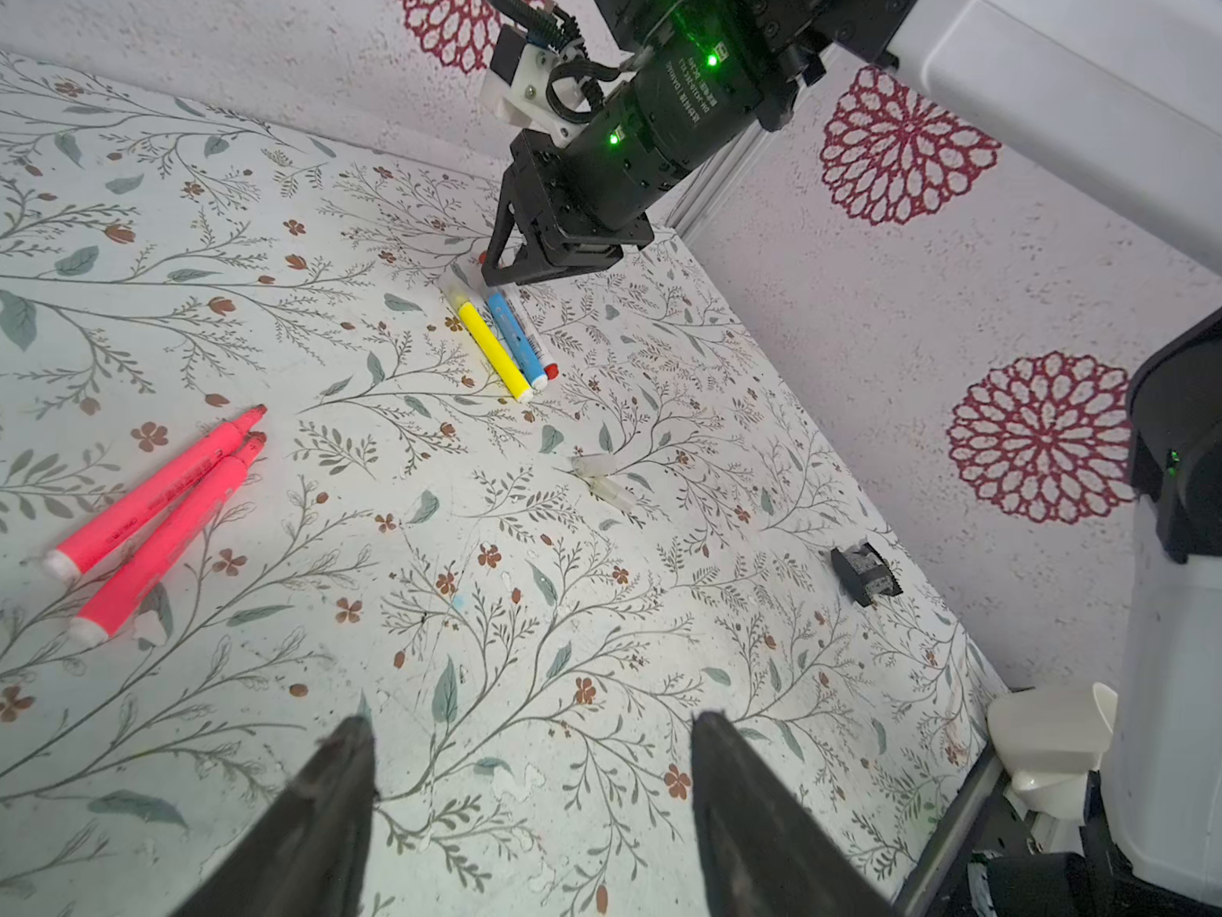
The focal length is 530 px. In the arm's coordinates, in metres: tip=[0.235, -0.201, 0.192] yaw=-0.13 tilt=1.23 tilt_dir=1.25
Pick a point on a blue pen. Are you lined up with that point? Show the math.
Blue pen: pixel (523, 352)
Going straight down, the gripper lands at: (316, 853)
Error right in the image ~ 0.083 m
Error up in the image ~ 0.330 m
Image right, in the arm's axes = (cos(yaw), sin(yaw)) = (cos(-0.13), sin(-0.13)) = (0.992, -0.130)
Image up, in the arm's axes = (-sin(yaw), cos(yaw)) = (0.130, 0.992)
Move = error right * image right + error up * image up = 0.083 * (0.992, -0.130) + 0.330 * (0.130, 0.992) = (0.125, 0.317) m
New position = tip + move = (0.235, -0.201) + (0.125, 0.317) = (0.360, 0.116) m
Length of the move = sqrt(0.125**2 + 0.317**2) = 0.341 m
Lined up (within 0.02 m)? 0.341 >= 0.02, so no
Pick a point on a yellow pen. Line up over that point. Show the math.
Yellow pen: pixel (454, 290)
Going straight down, the gripper lands at: (316, 853)
Error right in the image ~ 0.020 m
Error up in the image ~ 0.388 m
Image right, in the arm's axes = (cos(yaw), sin(yaw)) = (cos(-0.13), sin(-0.13)) = (0.992, -0.130)
Image up, in the arm's axes = (-sin(yaw), cos(yaw)) = (0.130, 0.992)
Move = error right * image right + error up * image up = 0.020 * (0.992, -0.130) + 0.388 * (0.130, 0.992) = (0.070, 0.382) m
New position = tip + move = (0.235, -0.201) + (0.070, 0.382) = (0.305, 0.181) m
Length of the move = sqrt(0.070**2 + 0.382**2) = 0.388 m
Lined up before moving (within 0.02 m)? 0.388 >= 0.02, so no
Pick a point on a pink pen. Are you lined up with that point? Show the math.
Pink pen: pixel (130, 513)
Going straight down, the gripper lands at: (316, 853)
Error right in the image ~ -0.116 m
Error up in the image ~ 0.116 m
Image right, in the arm's axes = (cos(yaw), sin(yaw)) = (cos(-0.13), sin(-0.13)) = (0.992, -0.130)
Image up, in the arm's axes = (-sin(yaw), cos(yaw)) = (0.130, 0.992)
Move = error right * image right + error up * image up = -0.116 * (0.992, -0.130) + 0.116 * (0.130, 0.992) = (-0.100, 0.130) m
New position = tip + move = (0.235, -0.201) + (-0.100, 0.130) = (0.135, -0.071) m
Length of the move = sqrt((-0.100)**2 + 0.130**2) = 0.164 m
Lined up (within 0.02 m)? 0.164 >= 0.02, so no
